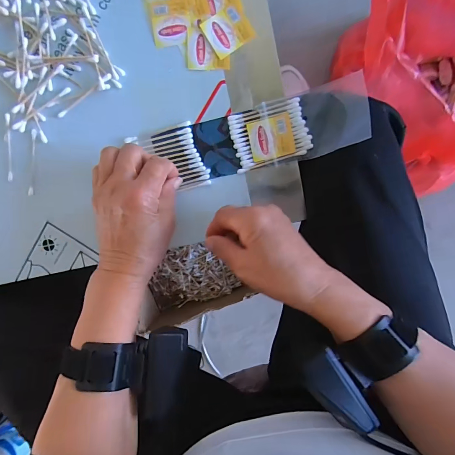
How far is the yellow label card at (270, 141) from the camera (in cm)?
31.6
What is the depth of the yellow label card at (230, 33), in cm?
31.2
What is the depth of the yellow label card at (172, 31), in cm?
31.4
